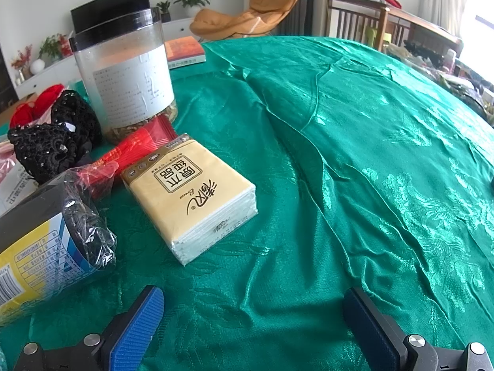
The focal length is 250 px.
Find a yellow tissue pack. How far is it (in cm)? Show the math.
Pixel: (190, 194)
Edges: (150, 221), (229, 166)
Apparent size = sqrt((229 - 150)^2 + (221 - 166)^2) = 96 px
Real size: about 5.1 cm
Depth = focal length * real size / apparent size = 250 * 5.1 / 96 = 13.3 cm
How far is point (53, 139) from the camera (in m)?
0.131
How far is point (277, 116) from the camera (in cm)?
20.7
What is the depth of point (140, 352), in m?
0.080
